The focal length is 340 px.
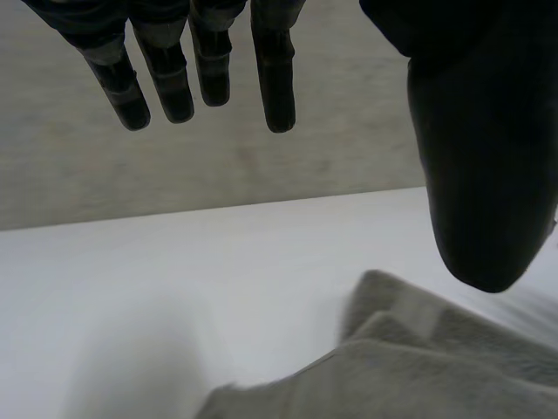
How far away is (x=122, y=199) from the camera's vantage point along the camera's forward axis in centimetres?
63.7

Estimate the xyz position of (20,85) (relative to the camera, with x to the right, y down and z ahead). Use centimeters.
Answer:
(-40.9, -20.1, 53.4)

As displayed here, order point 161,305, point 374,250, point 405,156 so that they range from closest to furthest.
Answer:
point 161,305, point 374,250, point 405,156

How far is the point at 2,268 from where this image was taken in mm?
446

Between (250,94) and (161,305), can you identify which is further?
(250,94)

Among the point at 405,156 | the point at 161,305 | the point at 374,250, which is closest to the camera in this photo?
the point at 161,305

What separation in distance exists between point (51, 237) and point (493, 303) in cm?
67.3

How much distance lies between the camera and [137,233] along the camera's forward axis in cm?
56.6

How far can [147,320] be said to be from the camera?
0.38m

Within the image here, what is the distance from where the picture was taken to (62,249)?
19.84 inches

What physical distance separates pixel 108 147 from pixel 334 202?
461mm

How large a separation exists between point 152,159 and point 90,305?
12.64 inches

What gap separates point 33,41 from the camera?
0.53 meters

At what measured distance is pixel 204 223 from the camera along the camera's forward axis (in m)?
0.61

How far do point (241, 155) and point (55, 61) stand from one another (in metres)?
0.34

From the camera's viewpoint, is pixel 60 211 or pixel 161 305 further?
pixel 60 211

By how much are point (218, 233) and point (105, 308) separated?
229mm

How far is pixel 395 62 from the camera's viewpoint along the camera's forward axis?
29.95 inches

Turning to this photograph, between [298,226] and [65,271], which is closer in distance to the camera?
[65,271]

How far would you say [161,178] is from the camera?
2.142 feet

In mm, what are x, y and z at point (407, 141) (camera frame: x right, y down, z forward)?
(313, -173, 836)

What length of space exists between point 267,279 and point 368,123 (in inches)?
18.81

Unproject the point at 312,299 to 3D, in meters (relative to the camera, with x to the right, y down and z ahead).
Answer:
(0.043, 0.116, 0.454)
